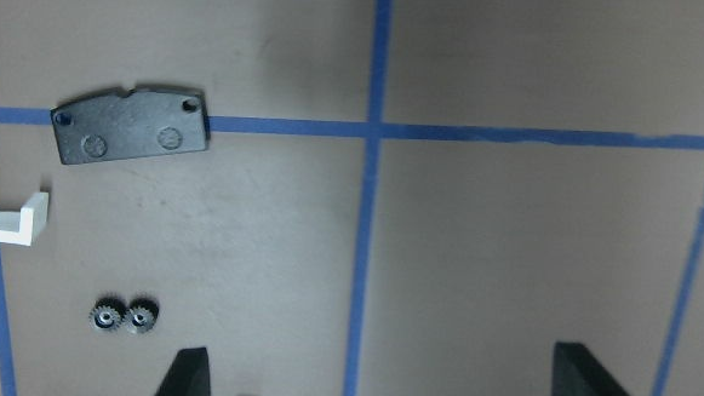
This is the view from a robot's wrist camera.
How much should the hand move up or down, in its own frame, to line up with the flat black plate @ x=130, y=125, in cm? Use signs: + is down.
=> -5.5
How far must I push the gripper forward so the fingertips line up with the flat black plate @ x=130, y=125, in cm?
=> 22.4
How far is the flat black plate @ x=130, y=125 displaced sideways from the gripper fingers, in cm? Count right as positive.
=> -15.0
